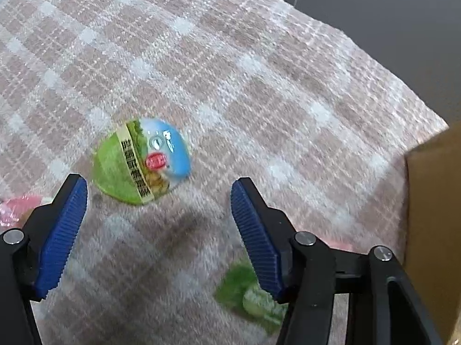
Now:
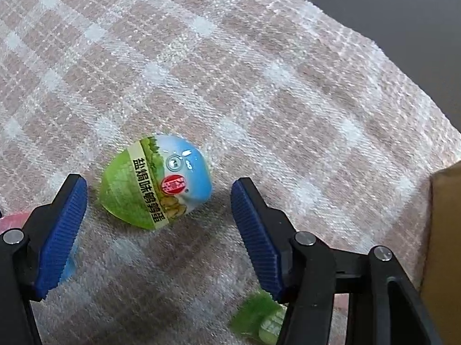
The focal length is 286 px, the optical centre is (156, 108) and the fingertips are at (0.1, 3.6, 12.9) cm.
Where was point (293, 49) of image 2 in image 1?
[264, 42]
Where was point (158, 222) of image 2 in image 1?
[144, 196]
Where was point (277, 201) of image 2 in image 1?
[252, 177]
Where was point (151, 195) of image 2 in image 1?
[137, 172]
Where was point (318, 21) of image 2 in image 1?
[288, 15]
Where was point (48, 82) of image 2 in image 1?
[47, 80]
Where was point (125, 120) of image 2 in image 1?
[115, 109]
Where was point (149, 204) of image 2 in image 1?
[136, 180]
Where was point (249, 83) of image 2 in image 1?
[224, 73]
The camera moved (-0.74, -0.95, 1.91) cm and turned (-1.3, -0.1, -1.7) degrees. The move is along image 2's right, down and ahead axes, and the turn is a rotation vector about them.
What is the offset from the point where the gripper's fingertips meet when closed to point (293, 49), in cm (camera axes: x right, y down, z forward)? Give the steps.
Same point in image 1: (264, 42)
Lens distortion: too large to triangulate
Estimated depth ≈ 13.5 cm
Right of the camera ≈ 7.2 cm
Down from the camera ≈ -3.1 cm
From the fingertips = (right, down, depth) - fingertips = (7.2, -3.1, 13.5) - (0.1, 3.6, 12.9) = (7.1, -6.7, 0.6) cm
Would the fingertips close on that exact spot? no
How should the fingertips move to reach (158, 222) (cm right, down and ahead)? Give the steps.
Same point in image 1: (144, 196)
Lens distortion: too large to triangulate
Estimated depth ≈ 11.7 cm
Right of the camera ≈ 0.1 cm
Down from the camera ≈ 4.9 cm
From the fingertips = (right, down, depth) - fingertips = (0.1, 4.9, 11.7) - (0.1, 3.6, 12.9) = (0.0, 1.3, -1.2) cm
Would the fingertips close on that exact spot? yes
